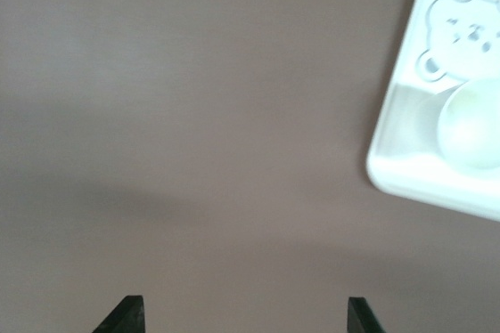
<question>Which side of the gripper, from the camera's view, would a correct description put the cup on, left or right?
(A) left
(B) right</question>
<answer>(B)</answer>
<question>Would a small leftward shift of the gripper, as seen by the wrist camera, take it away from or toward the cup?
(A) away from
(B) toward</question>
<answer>(A)</answer>
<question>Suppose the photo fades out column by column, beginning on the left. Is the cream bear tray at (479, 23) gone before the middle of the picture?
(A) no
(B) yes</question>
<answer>(A)</answer>
